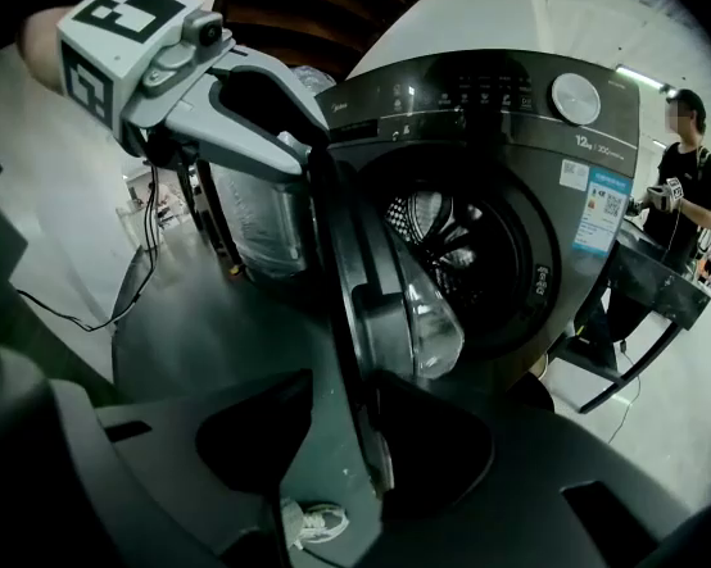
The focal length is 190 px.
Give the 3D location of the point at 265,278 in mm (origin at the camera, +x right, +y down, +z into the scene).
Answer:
(-495, -26, 995)

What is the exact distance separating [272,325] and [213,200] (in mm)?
1040

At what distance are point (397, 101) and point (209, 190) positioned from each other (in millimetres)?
1436

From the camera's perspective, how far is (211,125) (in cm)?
8.0

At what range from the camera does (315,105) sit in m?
0.120

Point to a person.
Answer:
(687, 191)

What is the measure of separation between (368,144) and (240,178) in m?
0.653

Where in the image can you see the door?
(372,292)

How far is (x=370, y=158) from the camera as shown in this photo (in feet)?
1.093

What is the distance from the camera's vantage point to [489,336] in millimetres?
375

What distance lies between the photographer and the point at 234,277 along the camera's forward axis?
128.2cm

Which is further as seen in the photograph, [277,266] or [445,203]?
[277,266]

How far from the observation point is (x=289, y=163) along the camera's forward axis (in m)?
0.114

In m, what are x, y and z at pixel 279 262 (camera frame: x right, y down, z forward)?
(-0.351, -0.100, 0.848)

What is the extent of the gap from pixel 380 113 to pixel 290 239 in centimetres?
58.6

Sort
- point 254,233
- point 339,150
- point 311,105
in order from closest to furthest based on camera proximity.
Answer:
point 311,105, point 339,150, point 254,233

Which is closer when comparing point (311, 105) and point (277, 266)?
point (311, 105)

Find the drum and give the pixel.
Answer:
[444, 236]

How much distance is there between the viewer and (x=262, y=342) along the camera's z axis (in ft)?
2.742

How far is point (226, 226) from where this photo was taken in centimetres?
128.2
